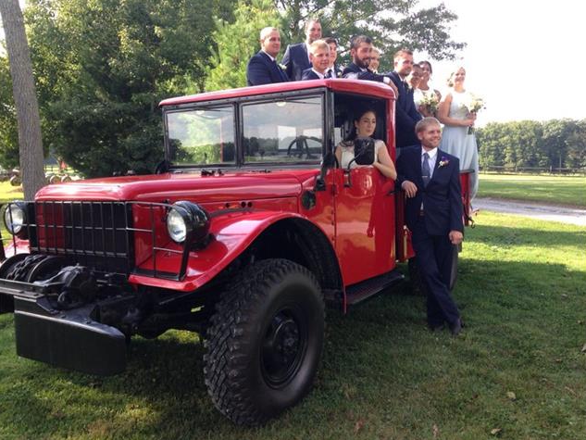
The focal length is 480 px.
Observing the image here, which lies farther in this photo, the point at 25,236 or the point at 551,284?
the point at 551,284

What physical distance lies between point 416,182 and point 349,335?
1.49 meters

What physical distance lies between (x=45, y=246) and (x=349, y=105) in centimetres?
242

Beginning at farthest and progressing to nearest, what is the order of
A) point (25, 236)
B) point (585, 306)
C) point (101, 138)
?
point (101, 138) > point (585, 306) > point (25, 236)

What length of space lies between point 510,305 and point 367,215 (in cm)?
224

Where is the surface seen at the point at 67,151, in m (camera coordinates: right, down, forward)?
(-7.19, -2.18, 15.45)

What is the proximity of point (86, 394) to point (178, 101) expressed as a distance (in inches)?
96.5

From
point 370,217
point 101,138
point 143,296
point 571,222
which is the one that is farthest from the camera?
point 101,138

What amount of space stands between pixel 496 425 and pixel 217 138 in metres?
2.88

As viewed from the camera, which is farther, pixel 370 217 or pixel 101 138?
pixel 101 138

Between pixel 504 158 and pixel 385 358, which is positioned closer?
pixel 385 358

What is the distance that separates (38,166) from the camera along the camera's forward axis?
7434 mm

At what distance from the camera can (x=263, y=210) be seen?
3153mm

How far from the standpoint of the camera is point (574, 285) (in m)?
5.96

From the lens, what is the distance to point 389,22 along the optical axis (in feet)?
67.6

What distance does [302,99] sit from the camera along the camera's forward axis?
363 cm

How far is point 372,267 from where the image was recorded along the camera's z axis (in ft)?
13.8

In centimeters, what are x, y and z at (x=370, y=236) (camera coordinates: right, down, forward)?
(66, 14, 413)

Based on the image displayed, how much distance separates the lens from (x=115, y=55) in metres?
15.4

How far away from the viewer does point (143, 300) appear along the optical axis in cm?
281

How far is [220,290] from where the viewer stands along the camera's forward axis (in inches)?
129

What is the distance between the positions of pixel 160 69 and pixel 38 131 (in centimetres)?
841

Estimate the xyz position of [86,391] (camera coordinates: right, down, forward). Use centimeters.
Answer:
(-142, 118, 334)
